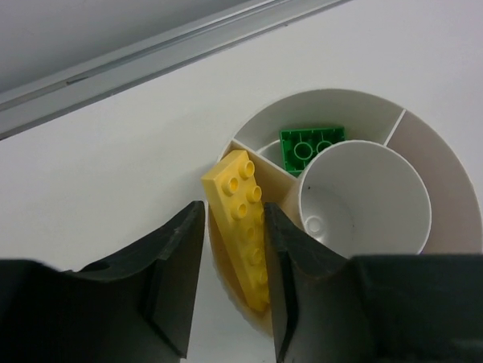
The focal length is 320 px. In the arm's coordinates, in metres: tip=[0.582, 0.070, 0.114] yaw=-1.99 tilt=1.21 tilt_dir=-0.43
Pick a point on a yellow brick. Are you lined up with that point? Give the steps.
Yellow brick: at (241, 218)
Where the gripper would land if it went straight down: (232, 210)
Gap right in the image ≈ 0.005 m
Gap up in the image ≈ -0.003 m
Image right, in the arm's axes = (cos(yaw), sin(yaw)) = (cos(-1.99), sin(-1.99)) = (-0.407, -0.913)
Image up, in the arm's axes = (-sin(yaw), cos(yaw)) = (0.913, -0.407)
Move = gap right · image right + gap up · image up = 0.005 · (-0.407, -0.913) + (-0.003) · (0.913, -0.407) = (-0.005, -0.003) m
Goal = tip + move = (0.582, 0.070) + (-0.005, -0.003) = (0.577, 0.067) m
Distance to move = √((-0.005)² + (-0.003)²) = 0.006 m
Lined up (within 0.02 m)? 0.006 < 0.02, so yes
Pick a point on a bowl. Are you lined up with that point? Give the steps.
Bowl: at (450, 197)
Where the gripper would land if it went straight down: (232, 210)
Gap right in the image ≈ 0.130 m
Gap up in the image ≈ 0.013 m
Image right, in the arm's axes = (cos(yaw), sin(yaw)) = (cos(-1.99), sin(-1.99)) = (-0.407, -0.913)
Image up, in the arm's axes = (-sin(yaw), cos(yaw)) = (0.913, -0.407)
Move = gap right · image right + gap up · image up = 0.130 · (-0.407, -0.913) + 0.013 · (0.913, -0.407) = (-0.041, -0.124) m
Goal = tip + move = (0.582, 0.070) + (-0.041, -0.124) = (0.541, -0.054) m
Distance to move = √((-0.041)² + (-0.124)²) = 0.131 m
Lined up (within 0.02 m)? 0.131 ≥ 0.02, so no
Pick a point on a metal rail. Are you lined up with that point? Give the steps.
Metal rail: at (186, 45)
Where the gripper would land if it went straight down: (232, 210)
Gap right in the image ≈ -0.048 m
Gap up in the image ≈ 0.190 m
Image right, in the arm's axes = (cos(yaw), sin(yaw)) = (cos(-1.99), sin(-1.99)) = (-0.407, -0.913)
Image up, in the arm's axes = (-sin(yaw), cos(yaw)) = (0.913, -0.407)
Move = gap right · image right + gap up · image up = -0.048 · (-0.407, -0.913) + 0.190 · (0.913, -0.407) = (0.193, -0.034) m
Goal = tip + move = (0.582, 0.070) + (0.193, -0.034) = (0.775, 0.036) m
Distance to move = √(0.193² + (-0.034)²) = 0.196 m
Lined up (within 0.02 m)? 0.196 ≥ 0.02, so no
